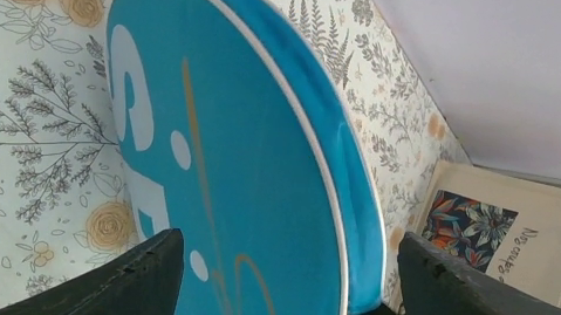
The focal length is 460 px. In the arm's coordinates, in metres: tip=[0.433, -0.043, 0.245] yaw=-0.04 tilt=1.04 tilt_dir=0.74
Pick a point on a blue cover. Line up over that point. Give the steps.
Blue cover: at (243, 157)
Going straight down, the gripper lands at: (17, 157)
Offset right in the image ≈ 0.022 m
Offset up in the image ≈ 0.019 m
Image right, in the arm's axes = (cos(yaw), sin(yaw)) = (cos(-0.04), sin(-0.04)) = (0.999, -0.040)
Image up, in the arm's axes = (-sin(yaw), cos(yaw)) = (0.040, 0.999)
Move = offset right × image right + offset up × image up = 0.022 × (0.999, -0.040) + 0.019 × (0.040, 0.999) = (0.023, 0.018) m
Target = tip + move = (0.433, -0.043) + (0.023, 0.018) = (0.456, -0.025) m
Distance to move = √(0.023² + 0.018²) = 0.029 m
Lined up already (within 0.02 m)? 0.029 ≥ 0.02, so no
